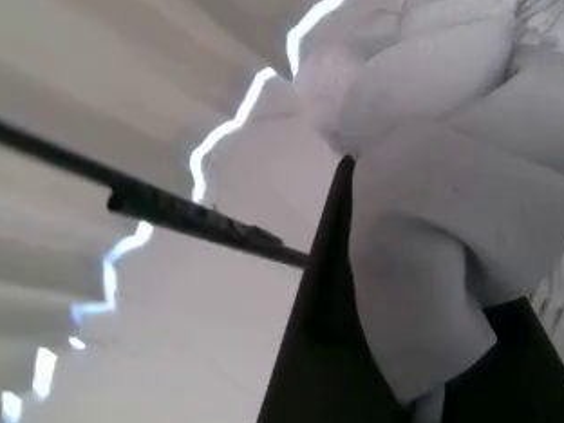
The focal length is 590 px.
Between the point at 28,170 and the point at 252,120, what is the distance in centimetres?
53.5

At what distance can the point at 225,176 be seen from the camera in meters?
1.537

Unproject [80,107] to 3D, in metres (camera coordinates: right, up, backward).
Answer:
(-0.429, 0.225, -1.297)

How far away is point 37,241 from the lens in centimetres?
149.8

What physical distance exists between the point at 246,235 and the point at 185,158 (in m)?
0.848

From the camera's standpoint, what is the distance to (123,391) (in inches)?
60.19

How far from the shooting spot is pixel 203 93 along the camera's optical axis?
1466mm

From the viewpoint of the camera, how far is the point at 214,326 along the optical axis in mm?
1429

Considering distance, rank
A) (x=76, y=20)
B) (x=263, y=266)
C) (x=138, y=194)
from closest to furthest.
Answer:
(x=138, y=194) < (x=76, y=20) < (x=263, y=266)

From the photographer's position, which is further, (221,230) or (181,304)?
(181,304)

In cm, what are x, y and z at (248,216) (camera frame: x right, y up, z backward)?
(-7.9, -0.9, -146.3)

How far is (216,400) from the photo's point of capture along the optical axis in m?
1.372

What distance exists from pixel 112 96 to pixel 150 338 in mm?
605

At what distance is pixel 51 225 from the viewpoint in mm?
1487

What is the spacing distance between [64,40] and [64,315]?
0.759 metres

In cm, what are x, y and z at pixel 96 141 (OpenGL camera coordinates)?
(-40.8, 15.6, -134.6)

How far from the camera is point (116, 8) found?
120.0 cm

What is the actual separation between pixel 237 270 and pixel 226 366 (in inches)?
8.64

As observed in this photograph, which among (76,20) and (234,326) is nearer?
(76,20)

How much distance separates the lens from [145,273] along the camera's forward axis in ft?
5.238

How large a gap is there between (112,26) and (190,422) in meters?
0.886

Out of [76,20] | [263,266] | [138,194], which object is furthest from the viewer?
[263,266]

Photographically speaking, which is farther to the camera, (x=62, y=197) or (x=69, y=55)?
(x=62, y=197)
